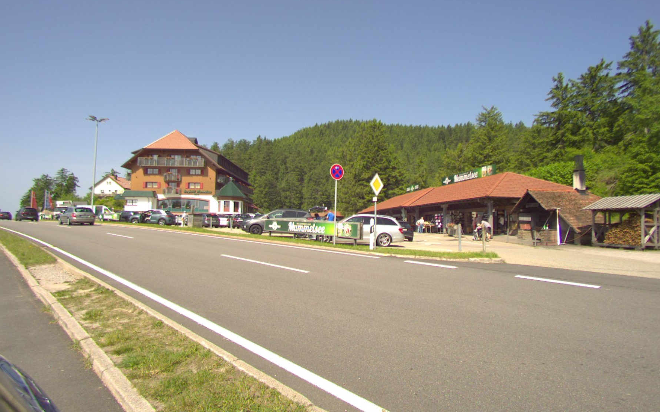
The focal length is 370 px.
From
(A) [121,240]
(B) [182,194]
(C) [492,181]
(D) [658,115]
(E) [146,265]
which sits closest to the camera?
(E) [146,265]

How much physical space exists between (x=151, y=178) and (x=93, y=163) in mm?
42446

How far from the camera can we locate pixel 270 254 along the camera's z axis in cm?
1173

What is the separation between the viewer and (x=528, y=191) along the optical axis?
26.7m

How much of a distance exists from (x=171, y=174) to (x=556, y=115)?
7093 cm

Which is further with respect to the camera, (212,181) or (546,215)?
(212,181)

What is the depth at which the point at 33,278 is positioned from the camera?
24.3 feet

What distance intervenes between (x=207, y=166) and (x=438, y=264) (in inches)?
2933

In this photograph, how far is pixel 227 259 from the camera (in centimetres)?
1045

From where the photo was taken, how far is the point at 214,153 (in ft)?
259

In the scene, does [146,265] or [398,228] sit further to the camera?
[398,228]

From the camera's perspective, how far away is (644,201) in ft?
65.1

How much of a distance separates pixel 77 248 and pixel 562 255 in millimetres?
19869

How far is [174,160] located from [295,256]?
7280cm

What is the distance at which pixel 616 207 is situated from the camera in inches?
811

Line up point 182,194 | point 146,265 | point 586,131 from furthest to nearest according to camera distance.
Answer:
point 182,194, point 586,131, point 146,265

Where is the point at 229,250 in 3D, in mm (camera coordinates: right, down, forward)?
(-3521, 1516, 12804)

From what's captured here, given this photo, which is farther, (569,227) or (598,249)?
(569,227)

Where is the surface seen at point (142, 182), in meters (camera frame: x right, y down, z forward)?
(-40.24, -4.83, 77.66)

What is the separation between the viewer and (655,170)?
75.6ft

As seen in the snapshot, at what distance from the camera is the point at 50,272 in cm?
831

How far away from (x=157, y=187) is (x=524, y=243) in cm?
7241

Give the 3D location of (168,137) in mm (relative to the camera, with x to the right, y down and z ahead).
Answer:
(-34720, -14357, 78037)
